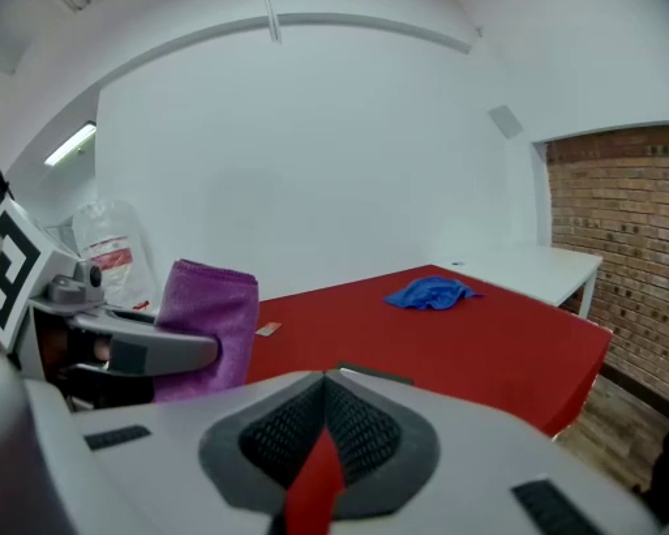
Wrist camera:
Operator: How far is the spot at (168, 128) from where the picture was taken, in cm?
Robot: roughly 61.7 cm
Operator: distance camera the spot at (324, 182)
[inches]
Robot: roughly 31.3 in
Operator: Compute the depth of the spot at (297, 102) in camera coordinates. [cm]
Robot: roughly 70.8 cm
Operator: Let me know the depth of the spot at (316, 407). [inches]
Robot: roughly 3.6 in
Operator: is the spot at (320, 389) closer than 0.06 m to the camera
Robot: no
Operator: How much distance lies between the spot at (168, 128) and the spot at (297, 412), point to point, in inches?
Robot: roughly 45.5 in
